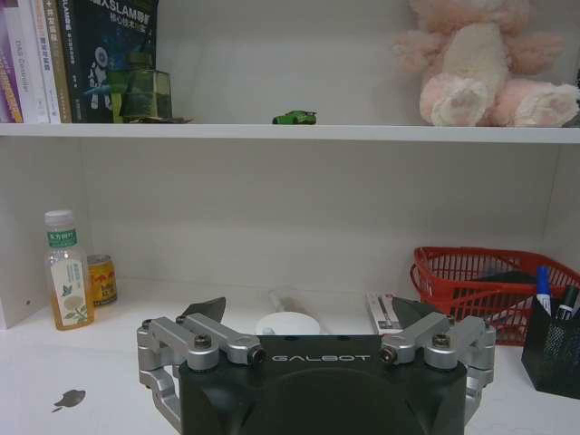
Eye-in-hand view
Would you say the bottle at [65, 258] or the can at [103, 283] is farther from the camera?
The can.
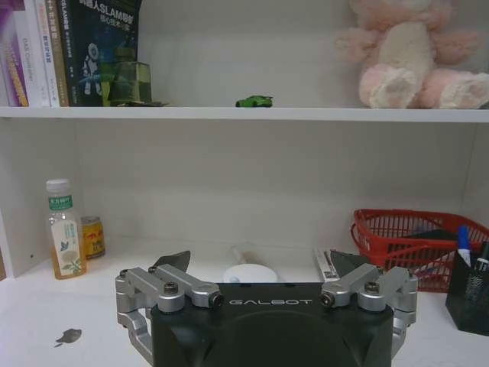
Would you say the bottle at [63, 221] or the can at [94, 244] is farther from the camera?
The can.
